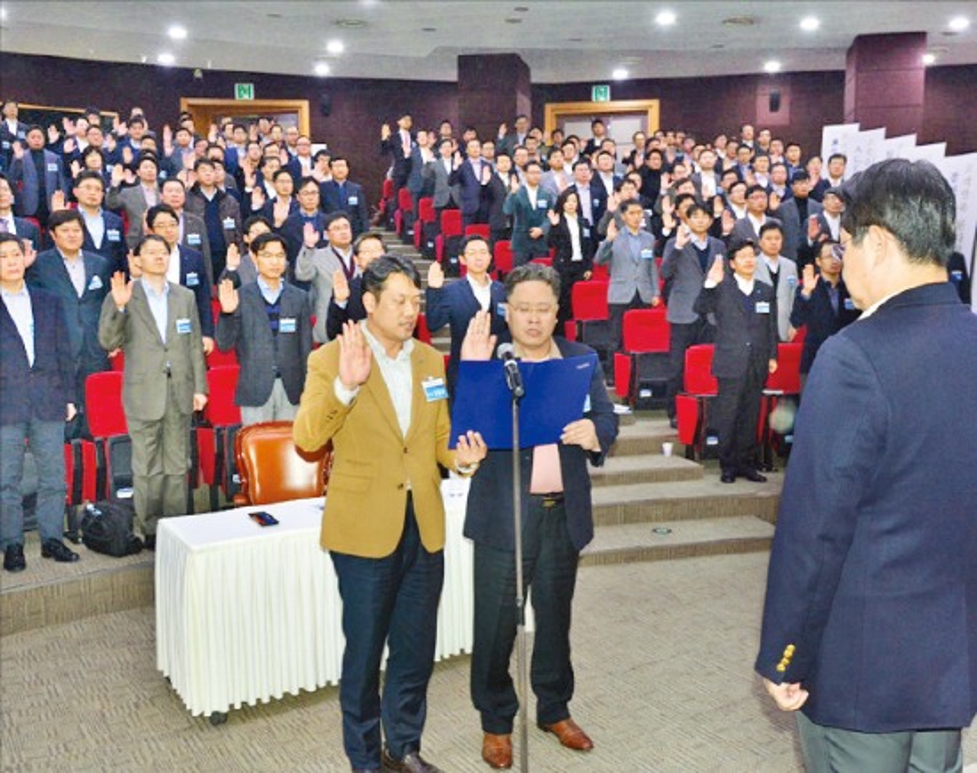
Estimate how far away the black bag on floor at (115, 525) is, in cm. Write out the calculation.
Edges: (81, 541), (142, 541)
Actual span ≈ 26.8 cm
Span in pixels = 142 - 81 = 61 px
Focal length ≈ 930 px
Distance from the camera = focal length × actual span / span in pixels = 930 × 26.8 / 61 = 408.6 cm
